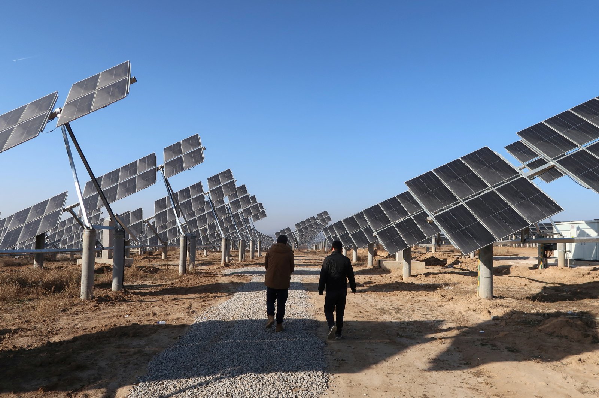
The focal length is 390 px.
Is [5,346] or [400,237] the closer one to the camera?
[5,346]

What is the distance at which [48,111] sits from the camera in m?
12.3

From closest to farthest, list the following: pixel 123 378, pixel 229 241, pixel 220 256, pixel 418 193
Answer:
pixel 123 378
pixel 418 193
pixel 229 241
pixel 220 256

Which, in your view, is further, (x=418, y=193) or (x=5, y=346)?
(x=418, y=193)

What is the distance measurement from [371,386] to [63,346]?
526 cm

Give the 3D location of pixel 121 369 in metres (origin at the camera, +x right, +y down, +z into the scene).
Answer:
(-2.58, 2.47, 5.63)

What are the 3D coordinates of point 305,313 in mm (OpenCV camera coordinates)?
(161, 2965, 10102)

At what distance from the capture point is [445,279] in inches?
692

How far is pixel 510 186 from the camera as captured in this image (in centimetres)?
1199

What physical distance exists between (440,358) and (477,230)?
5820mm

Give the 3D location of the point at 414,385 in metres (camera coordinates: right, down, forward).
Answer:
(1.53, 2.49, 5.17)

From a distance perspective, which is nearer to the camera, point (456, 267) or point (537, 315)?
point (537, 315)

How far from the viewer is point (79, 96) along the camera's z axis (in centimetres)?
1288

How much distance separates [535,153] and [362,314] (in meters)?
9.83

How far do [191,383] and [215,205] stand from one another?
3186 cm

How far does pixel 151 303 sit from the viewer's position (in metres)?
11.6

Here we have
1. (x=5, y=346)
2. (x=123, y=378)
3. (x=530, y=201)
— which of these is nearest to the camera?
(x=123, y=378)

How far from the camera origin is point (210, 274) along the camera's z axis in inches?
826

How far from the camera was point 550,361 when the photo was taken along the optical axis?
6090 millimetres

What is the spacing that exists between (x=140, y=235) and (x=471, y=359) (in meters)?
35.1

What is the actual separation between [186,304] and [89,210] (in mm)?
11145

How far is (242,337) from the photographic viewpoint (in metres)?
7.42

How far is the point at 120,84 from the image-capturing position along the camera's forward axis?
41.7ft
